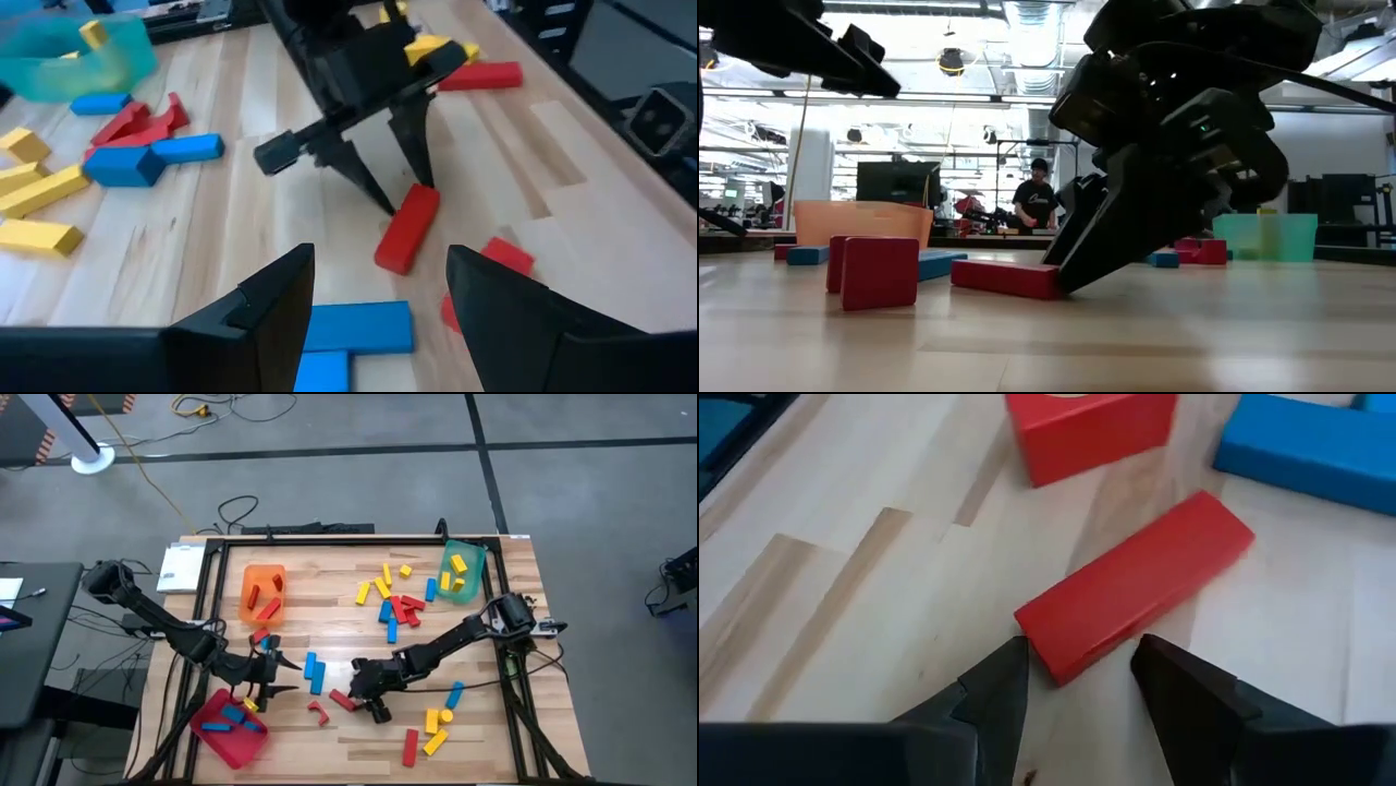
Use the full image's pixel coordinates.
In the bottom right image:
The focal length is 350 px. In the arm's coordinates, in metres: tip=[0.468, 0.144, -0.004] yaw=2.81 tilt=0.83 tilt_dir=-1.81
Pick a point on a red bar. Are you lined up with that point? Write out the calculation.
Red bar: at (1135, 583)
Going straight down, the gripper lands at: (1087, 652)
Gap right in the picture ≈ 0.014 m
Gap up in the picture ≈ 0.014 m
Picture right, in the arm's axes = (cos(yaw), sin(yaw)) = (cos(2.81), sin(2.81)) = (-0.946, 0.326)
Picture up, in the arm's axes = (-sin(yaw), cos(yaw)) = (-0.326, -0.946)
Move = gap right * picture right + gap up * picture up = 0.014 * (-0.946, 0.326) + 0.014 * (-0.326, -0.946) = (-0.018, -0.009) m
Goal = tip + move = (0.468, 0.144) + (-0.018, -0.009) = (0.450, 0.135) m
Length of the move = sqrt((-0.018)^2 + (-0.009)^2) = 0.02012 m
Lined up (within 0.02 m)? 0.02012 >= 0.02, so no
